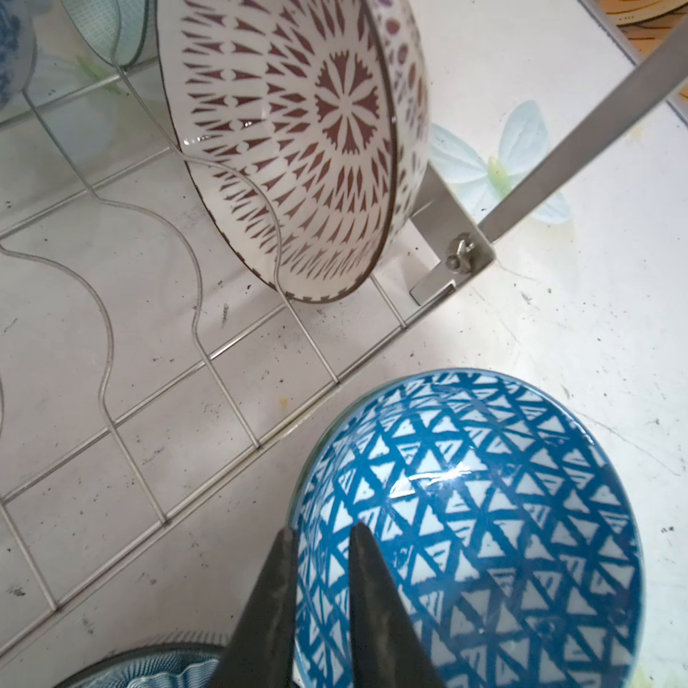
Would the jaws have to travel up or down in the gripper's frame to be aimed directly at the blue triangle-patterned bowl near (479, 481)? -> down
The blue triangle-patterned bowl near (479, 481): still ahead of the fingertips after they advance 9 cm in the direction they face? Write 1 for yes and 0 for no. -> 0
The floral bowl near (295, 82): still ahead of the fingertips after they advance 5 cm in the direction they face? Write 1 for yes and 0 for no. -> 1
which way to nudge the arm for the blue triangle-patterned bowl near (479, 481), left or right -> right
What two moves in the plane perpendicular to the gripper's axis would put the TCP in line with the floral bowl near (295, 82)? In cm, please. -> left: 1.0; up: 10.2
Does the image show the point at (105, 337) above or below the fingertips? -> above
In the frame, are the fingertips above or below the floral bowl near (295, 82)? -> below
